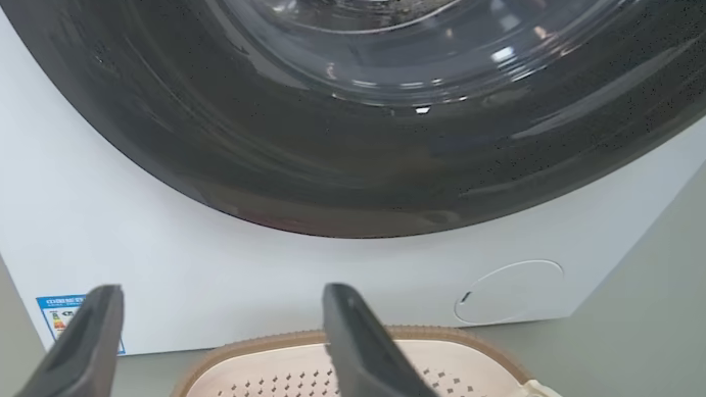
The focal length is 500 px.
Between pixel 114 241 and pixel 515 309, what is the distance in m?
0.442

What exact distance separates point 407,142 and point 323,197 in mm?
69

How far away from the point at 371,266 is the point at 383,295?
5.1 centimetres

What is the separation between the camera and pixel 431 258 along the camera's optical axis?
50.5 cm

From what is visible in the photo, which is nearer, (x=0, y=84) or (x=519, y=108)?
(x=0, y=84)

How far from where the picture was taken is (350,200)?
1.249 feet

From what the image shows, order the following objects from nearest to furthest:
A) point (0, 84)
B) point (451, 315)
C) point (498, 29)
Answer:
point (0, 84) < point (498, 29) < point (451, 315)

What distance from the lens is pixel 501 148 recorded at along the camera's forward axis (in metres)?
0.398

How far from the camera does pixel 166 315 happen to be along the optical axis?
1.540 feet

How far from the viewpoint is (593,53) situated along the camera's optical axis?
398 mm

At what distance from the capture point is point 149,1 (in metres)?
0.273

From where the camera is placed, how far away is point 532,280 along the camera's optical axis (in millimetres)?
572

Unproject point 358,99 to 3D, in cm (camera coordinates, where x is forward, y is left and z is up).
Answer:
(35.9, -0.1, 6.6)

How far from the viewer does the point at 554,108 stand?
401mm

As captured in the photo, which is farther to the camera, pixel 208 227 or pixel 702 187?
pixel 702 187

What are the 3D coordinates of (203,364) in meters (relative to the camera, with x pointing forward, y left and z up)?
(0.380, 0.119, -0.134)

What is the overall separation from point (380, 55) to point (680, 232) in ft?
2.424

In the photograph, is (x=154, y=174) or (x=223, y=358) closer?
(x=154, y=174)

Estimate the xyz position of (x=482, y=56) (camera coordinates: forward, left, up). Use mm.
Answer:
(382, -84, 95)

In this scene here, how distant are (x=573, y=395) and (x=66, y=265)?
0.561 meters

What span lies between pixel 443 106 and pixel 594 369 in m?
0.433

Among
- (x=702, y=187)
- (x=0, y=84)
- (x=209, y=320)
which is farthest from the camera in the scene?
(x=702, y=187)

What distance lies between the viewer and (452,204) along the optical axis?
406 millimetres
